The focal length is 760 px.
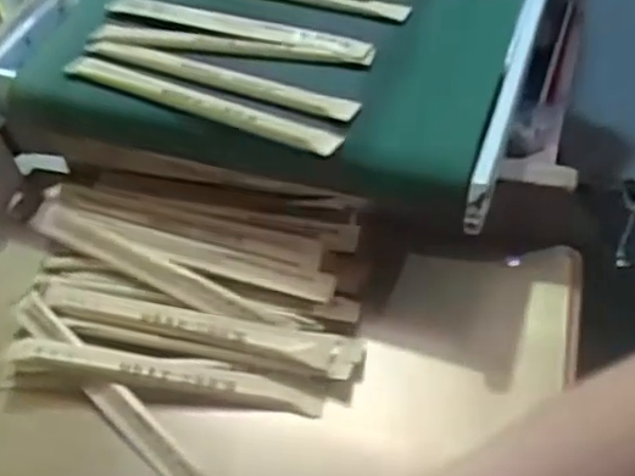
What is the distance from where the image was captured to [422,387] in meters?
0.553

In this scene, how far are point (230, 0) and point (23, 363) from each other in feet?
1.121

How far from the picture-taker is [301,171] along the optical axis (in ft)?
1.834

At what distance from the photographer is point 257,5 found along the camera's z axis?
0.660 m

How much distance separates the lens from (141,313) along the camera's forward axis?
58.1 centimetres

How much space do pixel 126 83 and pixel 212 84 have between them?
69 millimetres

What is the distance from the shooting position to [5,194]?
2.181 ft

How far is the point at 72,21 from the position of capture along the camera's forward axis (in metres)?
0.654

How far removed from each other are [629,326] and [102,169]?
0.899m

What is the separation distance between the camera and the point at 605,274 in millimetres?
1197

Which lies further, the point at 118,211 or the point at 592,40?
the point at 592,40

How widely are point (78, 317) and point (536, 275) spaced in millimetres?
358

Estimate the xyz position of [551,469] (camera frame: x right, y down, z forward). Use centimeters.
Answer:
(11.1, 11.0, 36.6)

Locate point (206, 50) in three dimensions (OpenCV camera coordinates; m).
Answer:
(-0.091, -0.153, 0.619)

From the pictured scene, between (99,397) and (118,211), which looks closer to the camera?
(99,397)

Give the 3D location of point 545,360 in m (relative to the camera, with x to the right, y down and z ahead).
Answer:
(0.215, 0.116, 0.725)

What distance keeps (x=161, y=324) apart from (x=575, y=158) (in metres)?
0.728

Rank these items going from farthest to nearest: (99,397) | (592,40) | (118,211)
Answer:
(592,40) > (118,211) > (99,397)

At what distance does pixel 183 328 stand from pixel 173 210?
0.354ft

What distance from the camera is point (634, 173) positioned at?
1.101m

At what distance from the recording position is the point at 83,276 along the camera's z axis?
604 millimetres

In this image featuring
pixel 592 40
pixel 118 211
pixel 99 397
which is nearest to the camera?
pixel 99 397

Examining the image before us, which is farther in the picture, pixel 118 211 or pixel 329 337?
pixel 118 211
